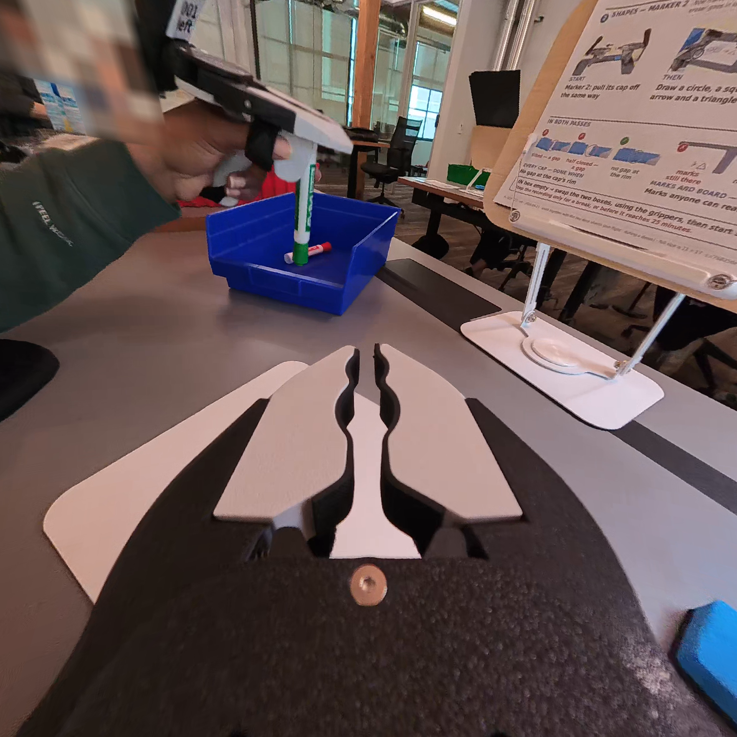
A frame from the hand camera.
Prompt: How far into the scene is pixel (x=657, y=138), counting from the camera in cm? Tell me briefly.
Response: Seen from the camera, pixel (x=657, y=138) lies at a depth of 27.6 cm.

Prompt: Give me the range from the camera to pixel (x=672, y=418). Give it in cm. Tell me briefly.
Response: Pixel (x=672, y=418) sits 35.2 cm from the camera.

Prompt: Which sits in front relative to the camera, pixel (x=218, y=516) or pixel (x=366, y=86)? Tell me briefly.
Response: In the depth comparison of pixel (x=218, y=516) and pixel (x=366, y=86), the closer one is pixel (x=218, y=516).

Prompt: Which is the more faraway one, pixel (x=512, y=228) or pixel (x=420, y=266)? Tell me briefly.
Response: Of the pair pixel (x=512, y=228) and pixel (x=420, y=266), the one farther out is pixel (x=420, y=266).

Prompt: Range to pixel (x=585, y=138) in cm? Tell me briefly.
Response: The distance between the lens and pixel (x=585, y=138) is 31.7 cm.

